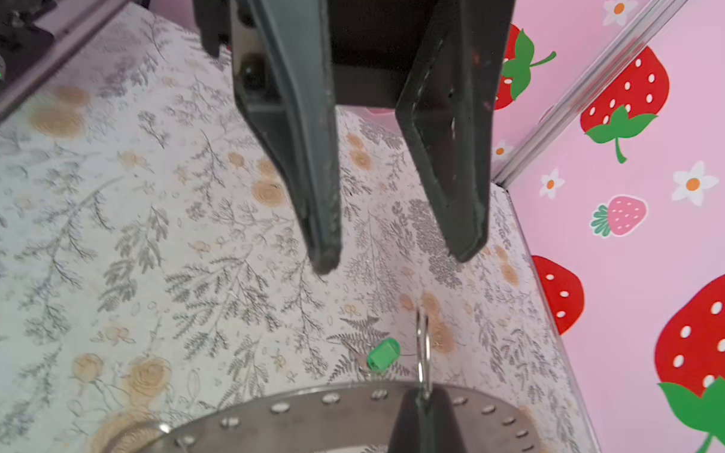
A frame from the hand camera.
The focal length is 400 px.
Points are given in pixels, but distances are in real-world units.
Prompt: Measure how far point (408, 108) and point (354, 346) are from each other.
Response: 34 centimetres

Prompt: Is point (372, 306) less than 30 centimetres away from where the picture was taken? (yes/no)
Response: no

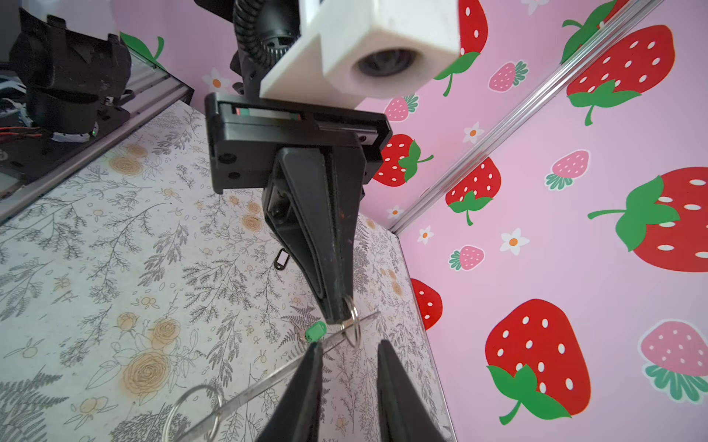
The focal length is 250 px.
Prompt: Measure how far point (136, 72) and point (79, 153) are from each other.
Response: 28 centimetres

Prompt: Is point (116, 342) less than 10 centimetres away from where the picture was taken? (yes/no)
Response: no

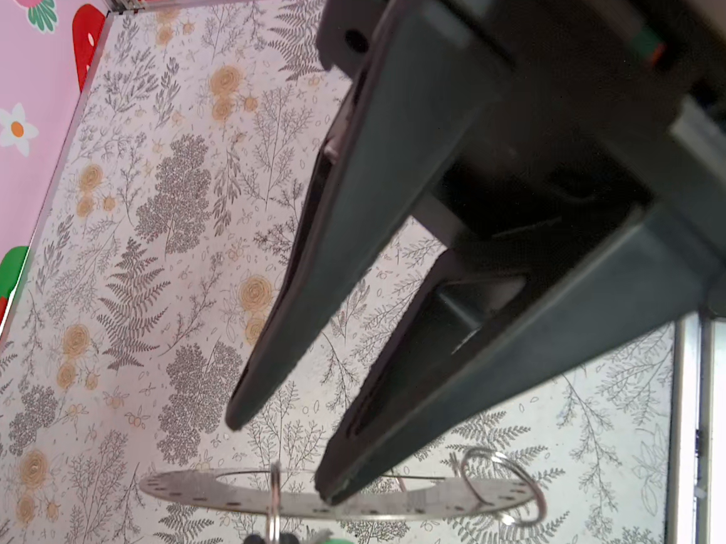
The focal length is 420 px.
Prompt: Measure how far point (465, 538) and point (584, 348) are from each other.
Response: 34 centimetres

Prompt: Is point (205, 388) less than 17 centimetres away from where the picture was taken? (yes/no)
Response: no

